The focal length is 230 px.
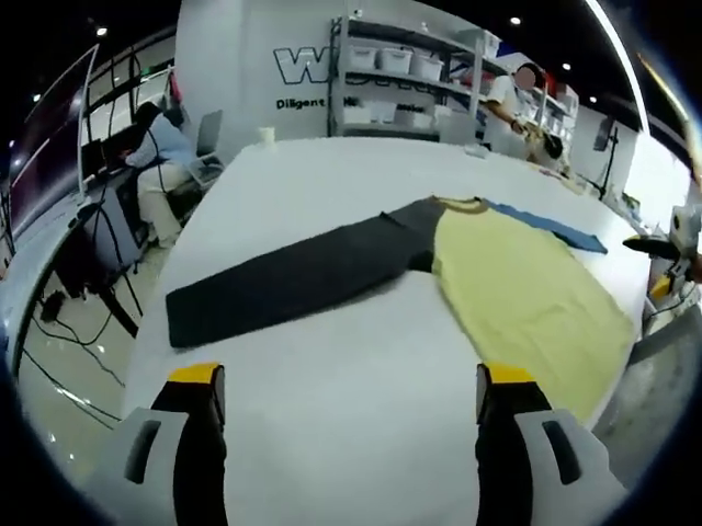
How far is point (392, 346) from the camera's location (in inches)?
7.46

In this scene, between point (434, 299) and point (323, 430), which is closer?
point (323, 430)

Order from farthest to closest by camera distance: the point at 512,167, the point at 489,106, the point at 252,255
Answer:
the point at 489,106 > the point at 512,167 > the point at 252,255

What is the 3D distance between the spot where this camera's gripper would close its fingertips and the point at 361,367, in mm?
60

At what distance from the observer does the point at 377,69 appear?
1.641 meters

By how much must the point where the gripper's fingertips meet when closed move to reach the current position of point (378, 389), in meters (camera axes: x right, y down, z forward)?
(0.021, 0.047, 0.035)

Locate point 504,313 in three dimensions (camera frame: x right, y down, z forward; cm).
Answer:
(16.3, 5.7, 21.4)

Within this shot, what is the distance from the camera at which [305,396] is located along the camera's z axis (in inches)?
5.95

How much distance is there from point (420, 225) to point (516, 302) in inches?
7.09

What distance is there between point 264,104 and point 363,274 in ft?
8.491

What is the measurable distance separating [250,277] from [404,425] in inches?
8.31

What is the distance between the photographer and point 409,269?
0.268m

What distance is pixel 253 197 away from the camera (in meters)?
0.410

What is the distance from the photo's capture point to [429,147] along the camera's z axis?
36.62 inches

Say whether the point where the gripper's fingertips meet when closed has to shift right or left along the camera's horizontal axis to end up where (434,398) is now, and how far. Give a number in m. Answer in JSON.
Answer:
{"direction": "right", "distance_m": 0.064}

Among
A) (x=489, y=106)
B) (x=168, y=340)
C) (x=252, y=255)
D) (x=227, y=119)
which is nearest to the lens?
(x=168, y=340)

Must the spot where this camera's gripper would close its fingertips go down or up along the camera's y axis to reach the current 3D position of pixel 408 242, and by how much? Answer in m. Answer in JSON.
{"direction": "up", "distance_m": 0.076}

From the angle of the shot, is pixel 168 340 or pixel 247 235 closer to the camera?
pixel 168 340

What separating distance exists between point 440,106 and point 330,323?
2.658 meters

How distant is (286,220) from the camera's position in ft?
1.125

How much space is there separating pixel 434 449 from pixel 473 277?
0.199 m

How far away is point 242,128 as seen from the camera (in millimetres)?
1965

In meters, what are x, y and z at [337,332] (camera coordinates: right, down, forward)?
(-0.016, 0.062, 0.199)

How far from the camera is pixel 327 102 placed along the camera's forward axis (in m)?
2.144

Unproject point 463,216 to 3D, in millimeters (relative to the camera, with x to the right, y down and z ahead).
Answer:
(193, -82, 381)

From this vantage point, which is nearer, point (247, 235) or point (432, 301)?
point (432, 301)

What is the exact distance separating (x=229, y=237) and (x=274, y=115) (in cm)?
244.2
